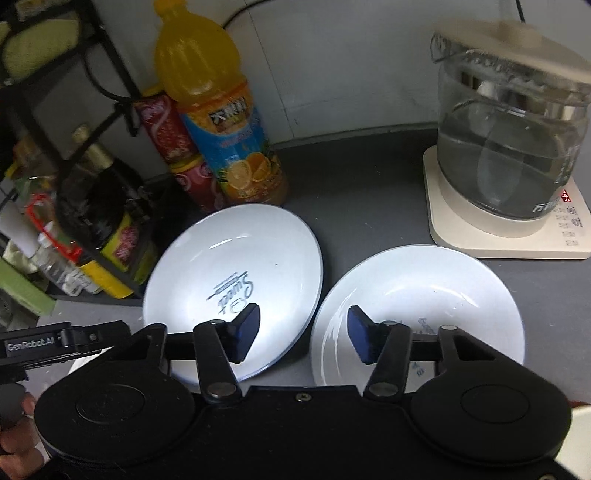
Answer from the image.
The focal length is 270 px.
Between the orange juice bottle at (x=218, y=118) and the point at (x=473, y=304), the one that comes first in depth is the point at (x=473, y=304).
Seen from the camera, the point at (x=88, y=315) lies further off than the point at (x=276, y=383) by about 10.6 cm.
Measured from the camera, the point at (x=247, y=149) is 26.8 cm away.
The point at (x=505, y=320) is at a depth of 16.9 cm.
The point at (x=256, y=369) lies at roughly 19.9 cm from the camera.
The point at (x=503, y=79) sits 11.1 cm from the camera.
